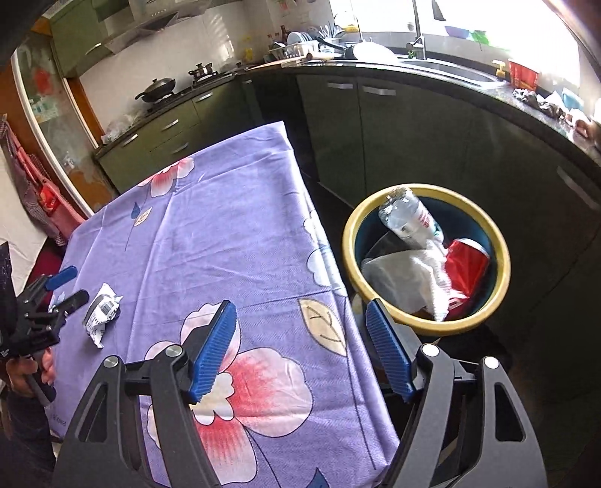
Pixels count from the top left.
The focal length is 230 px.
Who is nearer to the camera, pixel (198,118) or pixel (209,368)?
Pixel (209,368).
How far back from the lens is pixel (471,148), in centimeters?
Approx. 41.1 cm.
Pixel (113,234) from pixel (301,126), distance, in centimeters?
Approx. 106.6 cm.
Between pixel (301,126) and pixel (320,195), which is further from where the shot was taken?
Pixel (320,195).
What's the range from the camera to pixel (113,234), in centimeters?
Approx. 37.0 cm.
